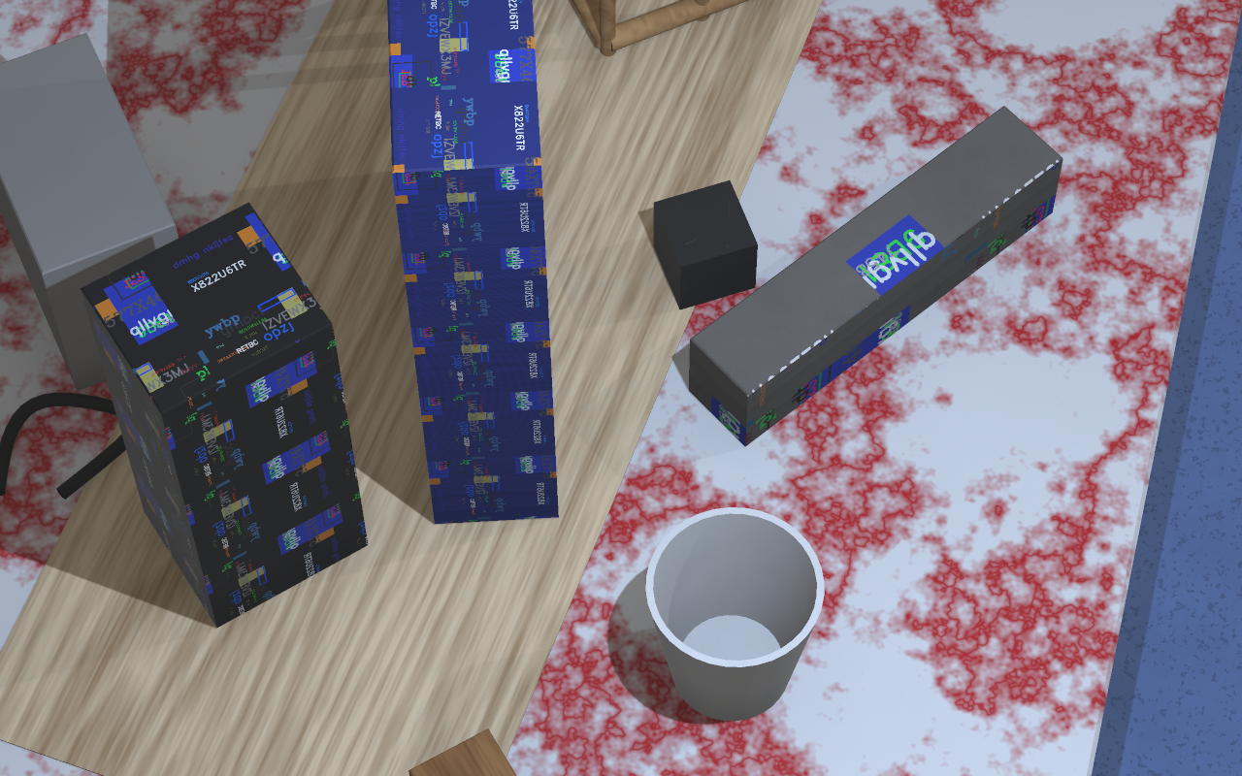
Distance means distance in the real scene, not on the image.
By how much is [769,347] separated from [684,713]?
0.16 m

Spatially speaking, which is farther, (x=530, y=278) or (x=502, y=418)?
(x=502, y=418)

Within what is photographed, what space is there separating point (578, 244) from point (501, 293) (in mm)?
237

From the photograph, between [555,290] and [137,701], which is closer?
[137,701]

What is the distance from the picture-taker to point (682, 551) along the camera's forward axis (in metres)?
1.33

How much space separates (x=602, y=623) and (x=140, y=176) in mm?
275

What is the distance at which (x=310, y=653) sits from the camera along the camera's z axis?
138.0cm

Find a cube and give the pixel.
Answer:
(704, 244)

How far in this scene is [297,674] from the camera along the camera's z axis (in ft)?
4.51

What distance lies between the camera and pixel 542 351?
1288mm

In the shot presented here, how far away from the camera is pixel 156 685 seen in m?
1.37

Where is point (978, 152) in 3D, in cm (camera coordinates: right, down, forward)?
(16.0, -10.6, 145.2)

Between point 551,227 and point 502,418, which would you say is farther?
point 551,227

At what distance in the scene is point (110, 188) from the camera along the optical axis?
138.1 cm

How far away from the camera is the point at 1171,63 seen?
5.029 ft

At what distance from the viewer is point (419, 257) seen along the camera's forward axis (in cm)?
122.3

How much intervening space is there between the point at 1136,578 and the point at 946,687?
0.73 metres

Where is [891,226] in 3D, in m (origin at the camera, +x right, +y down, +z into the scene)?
(0.120, -0.072, 1.433)
